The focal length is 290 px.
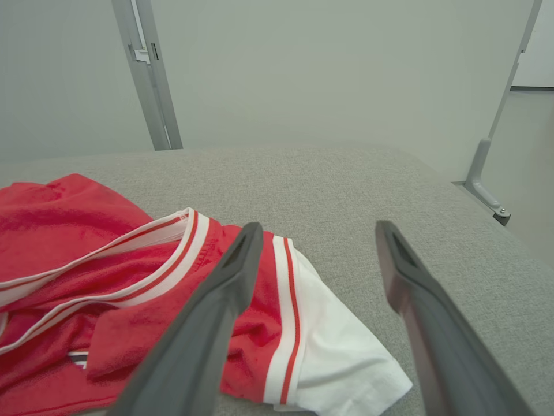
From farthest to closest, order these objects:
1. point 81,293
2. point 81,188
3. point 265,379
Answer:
point 81,188
point 81,293
point 265,379

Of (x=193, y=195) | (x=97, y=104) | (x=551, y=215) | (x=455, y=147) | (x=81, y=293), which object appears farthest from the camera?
(x=551, y=215)

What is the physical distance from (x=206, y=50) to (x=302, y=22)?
0.23m

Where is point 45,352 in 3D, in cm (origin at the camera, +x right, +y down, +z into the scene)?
(-14.6, 9.1, 18.8)

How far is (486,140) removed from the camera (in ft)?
2.86

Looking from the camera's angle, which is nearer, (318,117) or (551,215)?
(318,117)

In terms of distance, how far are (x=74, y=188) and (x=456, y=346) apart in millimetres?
312

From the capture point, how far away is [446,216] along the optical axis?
1.030 feet

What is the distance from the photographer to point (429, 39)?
67.9 cm

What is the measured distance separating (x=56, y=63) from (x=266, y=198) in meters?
0.61

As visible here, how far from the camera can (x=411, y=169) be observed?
1.349 feet

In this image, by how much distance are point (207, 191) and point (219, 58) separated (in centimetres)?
44.4

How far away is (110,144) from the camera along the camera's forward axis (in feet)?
2.40

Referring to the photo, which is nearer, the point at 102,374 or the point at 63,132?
the point at 102,374

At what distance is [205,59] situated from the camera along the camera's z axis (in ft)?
2.15

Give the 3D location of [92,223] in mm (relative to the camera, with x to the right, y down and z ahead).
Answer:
(-153, 13, 251)

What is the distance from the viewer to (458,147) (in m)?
0.88

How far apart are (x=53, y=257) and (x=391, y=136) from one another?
81.8cm

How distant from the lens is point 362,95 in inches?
29.09

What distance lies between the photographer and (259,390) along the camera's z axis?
0.16m

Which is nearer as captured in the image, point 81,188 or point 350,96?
point 81,188

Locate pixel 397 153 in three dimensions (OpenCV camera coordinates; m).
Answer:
(0.204, -0.092, 0.463)

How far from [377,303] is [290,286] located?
8.0 centimetres
